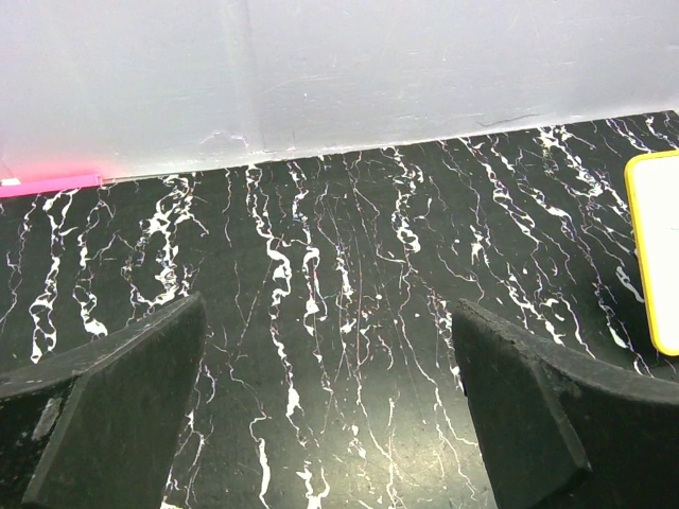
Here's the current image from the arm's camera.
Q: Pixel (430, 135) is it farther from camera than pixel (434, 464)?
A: Yes
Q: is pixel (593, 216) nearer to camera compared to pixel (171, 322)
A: No
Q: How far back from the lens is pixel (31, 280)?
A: 19.6 inches
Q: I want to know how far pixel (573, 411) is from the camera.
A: 3.0 inches
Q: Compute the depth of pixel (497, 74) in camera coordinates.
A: 23.5 inches
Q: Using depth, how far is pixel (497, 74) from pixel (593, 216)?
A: 9.6 inches
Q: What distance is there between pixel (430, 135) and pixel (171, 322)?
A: 24.1 inches
